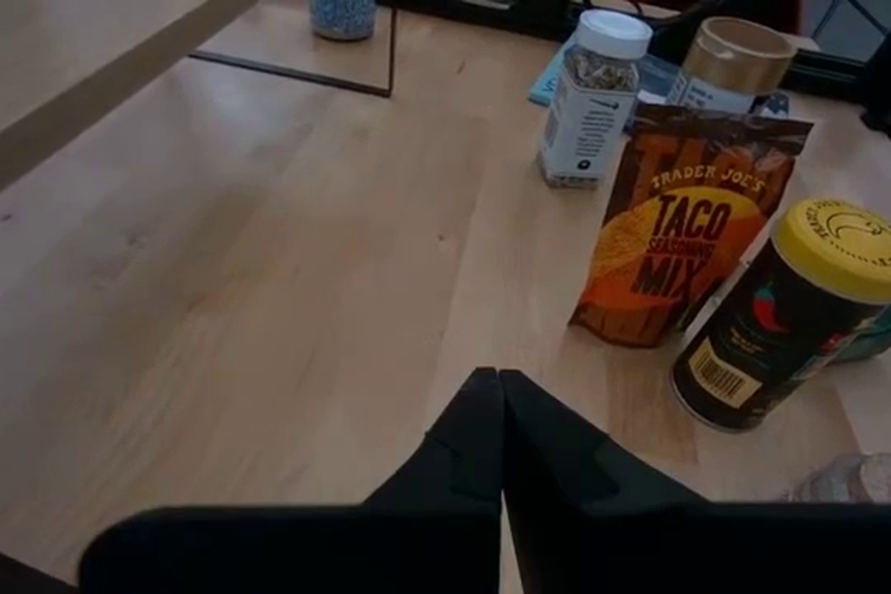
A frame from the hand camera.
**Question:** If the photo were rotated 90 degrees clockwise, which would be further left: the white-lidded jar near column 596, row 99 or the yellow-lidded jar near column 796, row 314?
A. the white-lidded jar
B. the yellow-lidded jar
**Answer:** B

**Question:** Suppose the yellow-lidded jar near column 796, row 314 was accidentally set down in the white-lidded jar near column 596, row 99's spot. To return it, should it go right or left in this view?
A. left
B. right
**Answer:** B

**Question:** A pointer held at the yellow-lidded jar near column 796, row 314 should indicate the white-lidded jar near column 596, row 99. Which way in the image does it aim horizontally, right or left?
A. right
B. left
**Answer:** B

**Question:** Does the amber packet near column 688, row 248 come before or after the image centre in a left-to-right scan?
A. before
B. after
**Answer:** B

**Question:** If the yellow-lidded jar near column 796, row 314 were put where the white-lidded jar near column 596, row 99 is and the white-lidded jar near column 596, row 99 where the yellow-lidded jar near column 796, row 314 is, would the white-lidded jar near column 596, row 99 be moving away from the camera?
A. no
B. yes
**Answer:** A

